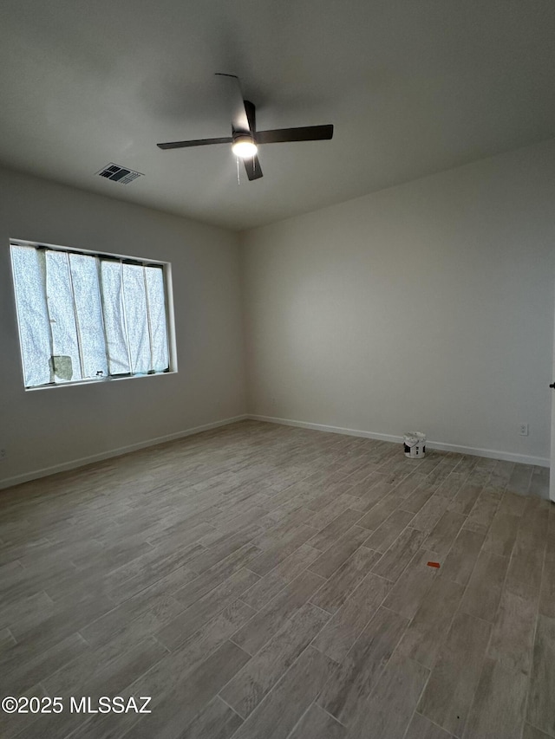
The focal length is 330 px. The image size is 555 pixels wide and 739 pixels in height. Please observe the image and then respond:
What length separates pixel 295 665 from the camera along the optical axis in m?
1.37

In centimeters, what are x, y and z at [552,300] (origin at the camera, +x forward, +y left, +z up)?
(306, -252, 64)

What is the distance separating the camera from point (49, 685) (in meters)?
1.34

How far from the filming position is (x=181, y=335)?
476 cm

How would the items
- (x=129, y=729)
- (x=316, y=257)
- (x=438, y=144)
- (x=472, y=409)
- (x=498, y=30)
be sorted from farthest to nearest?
(x=316, y=257), (x=472, y=409), (x=438, y=144), (x=498, y=30), (x=129, y=729)

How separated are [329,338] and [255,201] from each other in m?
2.00

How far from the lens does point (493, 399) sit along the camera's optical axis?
135 inches

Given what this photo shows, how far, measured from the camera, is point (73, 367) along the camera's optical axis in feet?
12.4

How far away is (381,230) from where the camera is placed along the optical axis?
4023 millimetres

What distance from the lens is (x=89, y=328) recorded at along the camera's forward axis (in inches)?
153

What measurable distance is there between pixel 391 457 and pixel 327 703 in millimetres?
2646

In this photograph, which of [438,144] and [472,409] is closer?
[438,144]

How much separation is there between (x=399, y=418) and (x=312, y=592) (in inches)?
107

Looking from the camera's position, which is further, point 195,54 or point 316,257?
point 316,257

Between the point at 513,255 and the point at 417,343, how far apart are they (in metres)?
1.22

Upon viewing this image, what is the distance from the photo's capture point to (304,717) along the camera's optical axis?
46.6 inches

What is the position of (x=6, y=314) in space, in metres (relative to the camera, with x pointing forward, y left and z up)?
(3.24, 2.63, 0.53)

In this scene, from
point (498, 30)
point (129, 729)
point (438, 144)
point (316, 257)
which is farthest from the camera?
point (316, 257)

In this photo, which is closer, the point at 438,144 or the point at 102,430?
the point at 438,144

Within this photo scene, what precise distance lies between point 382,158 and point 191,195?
2.15 metres

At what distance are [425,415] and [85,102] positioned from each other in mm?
4196

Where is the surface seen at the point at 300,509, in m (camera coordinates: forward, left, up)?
(2.62, -0.18, -1.10)

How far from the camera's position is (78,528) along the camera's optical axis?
249 centimetres
